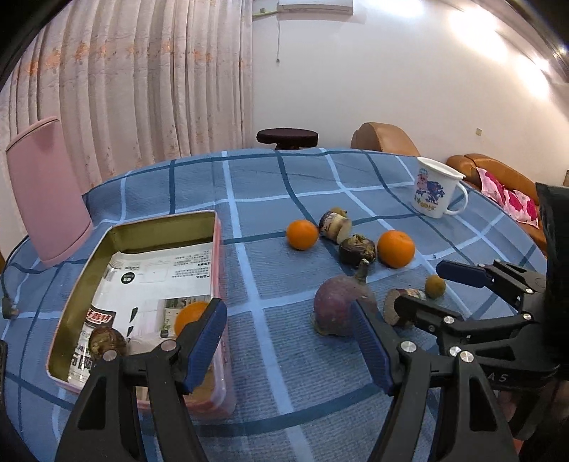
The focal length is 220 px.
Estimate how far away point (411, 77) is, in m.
1.640
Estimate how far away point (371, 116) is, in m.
2.059
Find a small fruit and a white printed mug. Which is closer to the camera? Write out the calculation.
Small fruit: at (301, 231), depth ≈ 24.5 cm
White printed mug: at (437, 180), depth ≈ 30.6 cm
Compare the depths: 24.5 < 30.6
Closer: small fruit
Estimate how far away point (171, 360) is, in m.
0.065
